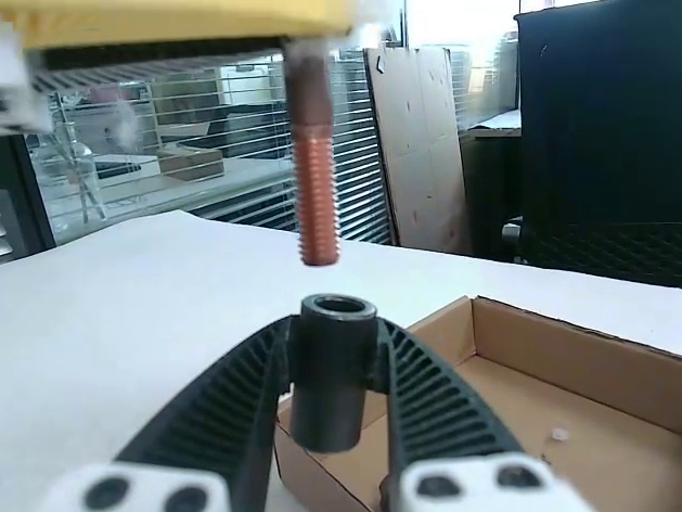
Q: distance camera the cardboard box at 587,359
Give it in metres. Roughly is fine.
A: I'd say 0.26 m.
Q: If you measured from the camera, how much farther would the black sleeve at 334,370 be than the bolt at 316,160? Give it in metres. Roughly is fine.
A: About 0.02 m further away.
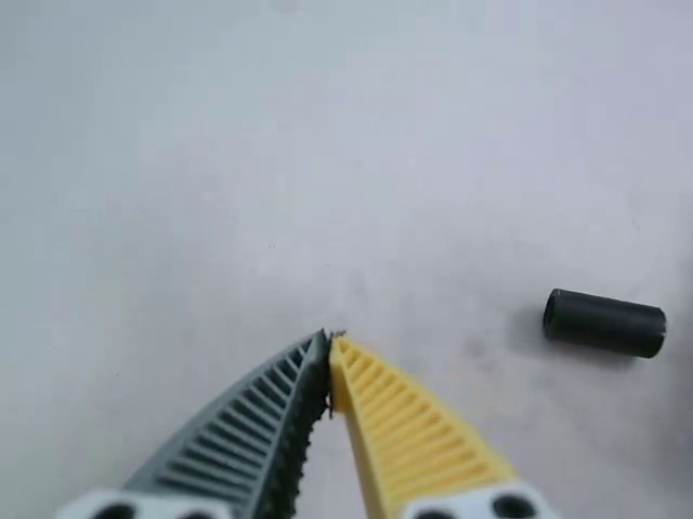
Q: distance camera the point at 612,108
Give it in metres. Roughly is fine.
A: I'd say 0.23 m.
Q: If you measured from the camera, how much farther would the point at 247,66 be than the point at 444,318? Give it in metres. Roughly is fine.
A: About 0.08 m further away.
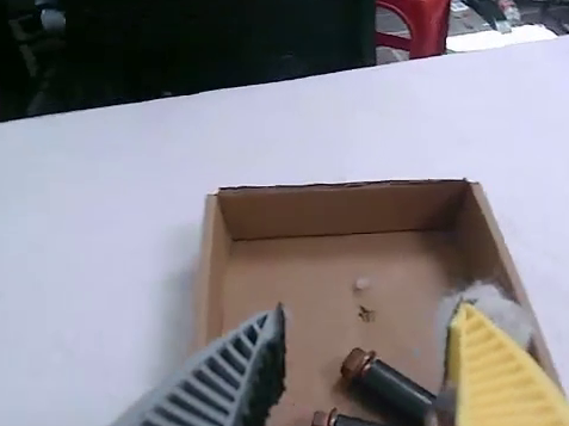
Q: distance camera the point at 158,257
Give it in metres. Roughly is fine.
A: I'd say 0.37 m.
Q: If you measured from the camera, how much farther would the point at 75,178 be than the box at 291,216? Give it in metres. Roughly is fine.
A: About 0.07 m further away.
